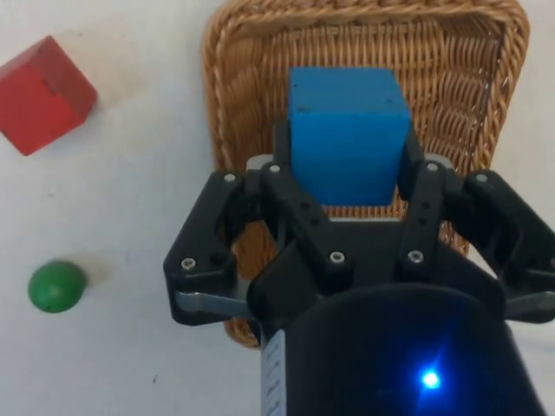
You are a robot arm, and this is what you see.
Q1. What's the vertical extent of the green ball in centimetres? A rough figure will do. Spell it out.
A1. Four centimetres.

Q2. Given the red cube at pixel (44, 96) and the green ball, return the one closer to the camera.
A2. The red cube.

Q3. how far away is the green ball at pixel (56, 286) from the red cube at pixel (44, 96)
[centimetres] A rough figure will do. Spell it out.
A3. Eighteen centimetres.

